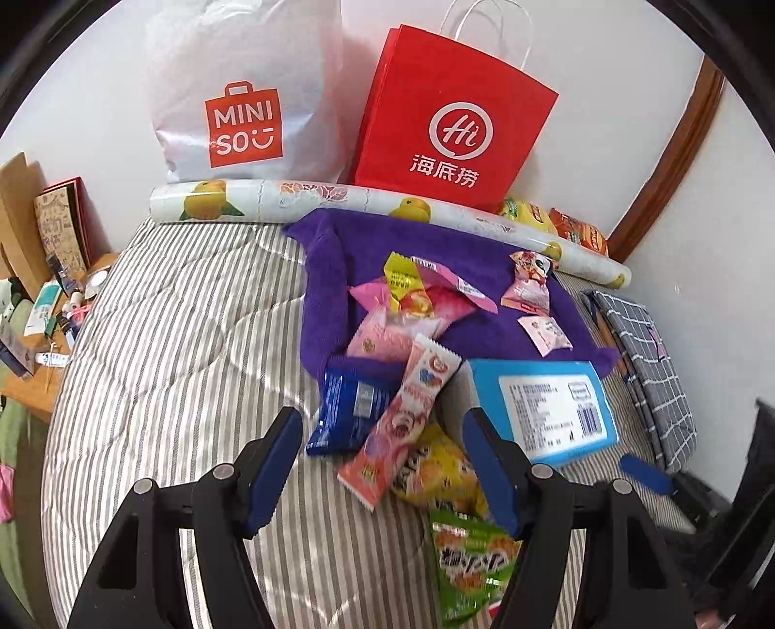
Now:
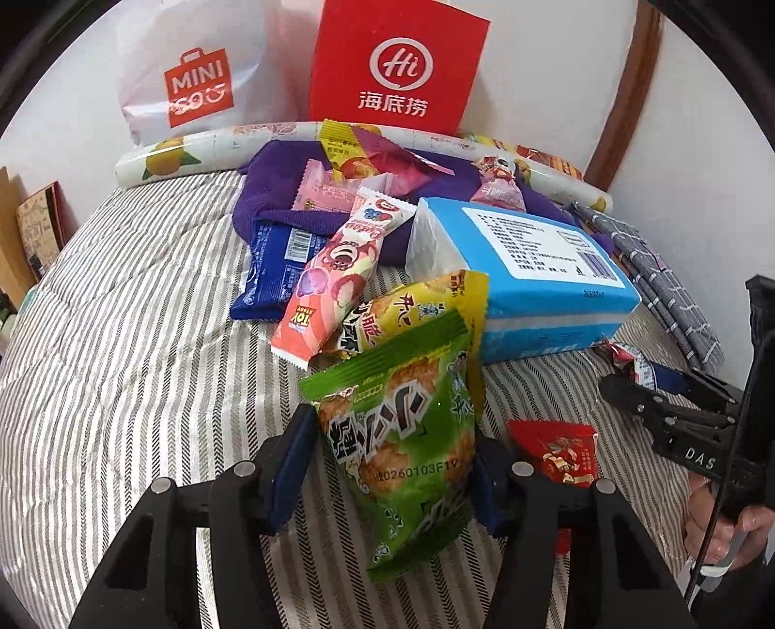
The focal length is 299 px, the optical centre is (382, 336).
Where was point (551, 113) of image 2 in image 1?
[592, 179]
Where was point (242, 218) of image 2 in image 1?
[312, 361]
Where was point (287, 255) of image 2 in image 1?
[355, 411]
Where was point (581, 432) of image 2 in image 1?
hidden
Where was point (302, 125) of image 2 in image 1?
[353, 192]
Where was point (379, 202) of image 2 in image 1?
[432, 360]
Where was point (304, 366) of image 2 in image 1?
[370, 508]
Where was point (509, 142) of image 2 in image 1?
[545, 205]
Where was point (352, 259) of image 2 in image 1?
[409, 429]
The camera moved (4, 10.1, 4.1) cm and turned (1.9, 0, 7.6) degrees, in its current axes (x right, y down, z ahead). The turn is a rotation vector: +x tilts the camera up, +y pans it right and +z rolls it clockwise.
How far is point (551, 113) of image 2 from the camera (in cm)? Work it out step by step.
Match in image 1: (592, 179)
Lens distortion: too large to triangulate
Depth ≈ 43.3 cm
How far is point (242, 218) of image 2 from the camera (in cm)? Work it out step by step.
Match in image 1: (312, 361)
Lens distortion: too large to triangulate
Depth ≈ 15.6 cm
